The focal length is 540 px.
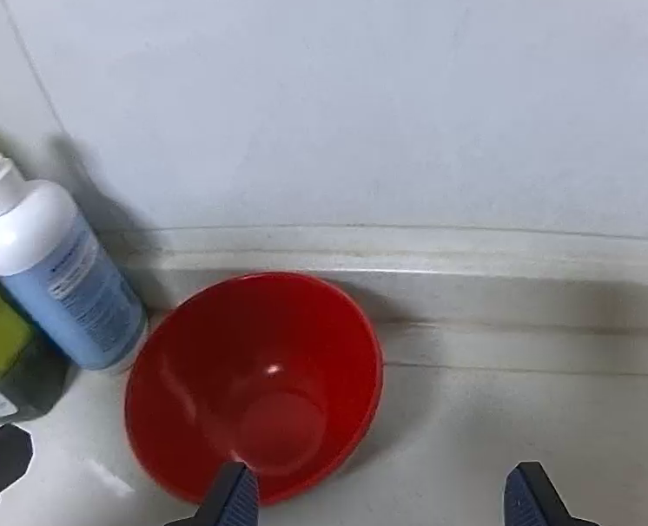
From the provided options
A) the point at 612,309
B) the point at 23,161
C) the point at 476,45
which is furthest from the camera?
the point at 23,161

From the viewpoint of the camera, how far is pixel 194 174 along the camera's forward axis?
281mm

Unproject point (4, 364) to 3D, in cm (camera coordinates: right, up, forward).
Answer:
(-19.5, -5.5, 27.9)

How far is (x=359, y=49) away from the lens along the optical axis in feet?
0.692

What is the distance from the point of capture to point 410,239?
0.926ft

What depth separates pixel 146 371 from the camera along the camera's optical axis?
249 millimetres

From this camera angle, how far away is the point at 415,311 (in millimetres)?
302

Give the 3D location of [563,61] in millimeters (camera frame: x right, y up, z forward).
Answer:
(94, 85, 192)

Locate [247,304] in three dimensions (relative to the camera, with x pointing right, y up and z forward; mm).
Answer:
(-39, -21, 270)

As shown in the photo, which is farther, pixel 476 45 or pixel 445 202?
pixel 445 202

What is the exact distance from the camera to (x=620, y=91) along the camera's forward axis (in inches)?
7.61

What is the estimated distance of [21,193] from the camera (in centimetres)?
24.3

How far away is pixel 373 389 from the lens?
0.698ft

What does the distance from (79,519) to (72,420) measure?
7.0 centimetres

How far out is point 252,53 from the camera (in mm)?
222

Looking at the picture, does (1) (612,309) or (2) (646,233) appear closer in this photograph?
(2) (646,233)

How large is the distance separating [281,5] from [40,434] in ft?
0.962

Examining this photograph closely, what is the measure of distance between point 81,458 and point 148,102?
20.9 cm

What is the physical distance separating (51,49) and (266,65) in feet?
0.379

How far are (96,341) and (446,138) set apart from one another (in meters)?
0.225

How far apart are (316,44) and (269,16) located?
0.024m

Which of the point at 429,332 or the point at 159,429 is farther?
the point at 429,332

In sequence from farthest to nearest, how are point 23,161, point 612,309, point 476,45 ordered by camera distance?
point 23,161 > point 612,309 > point 476,45
